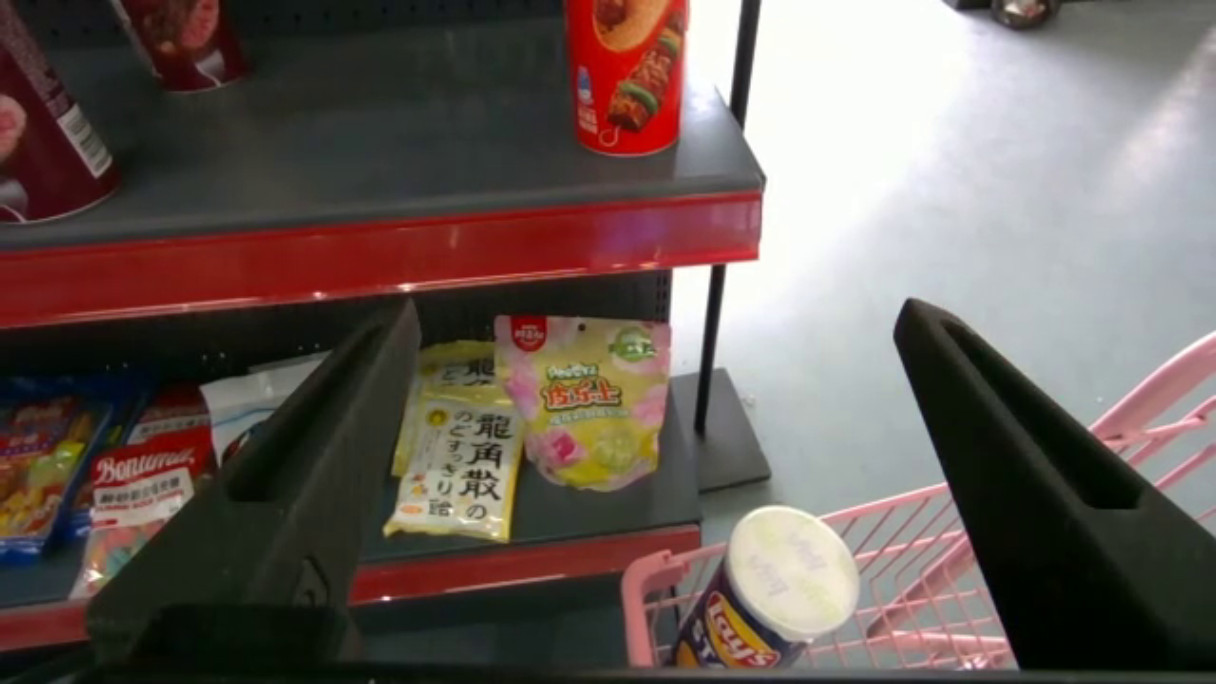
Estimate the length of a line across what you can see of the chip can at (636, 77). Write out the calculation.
Real span ≈ 6.2 cm
Opposite edges: (570, 77), (683, 77)
Span in pixels = 683 - 570 = 113 px
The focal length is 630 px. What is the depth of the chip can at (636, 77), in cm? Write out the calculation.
Distance from the camera = focal length × real span / span in pixels = 630 × 6.2 / 113 = 34.6 cm
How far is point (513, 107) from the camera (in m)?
0.43
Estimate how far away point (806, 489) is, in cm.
133.9
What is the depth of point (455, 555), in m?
0.65
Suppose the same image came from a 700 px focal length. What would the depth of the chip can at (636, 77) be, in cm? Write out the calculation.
Distance from the camera = focal length × real span / span in pixels = 700 × 6.2 / 113 = 38.4 cm
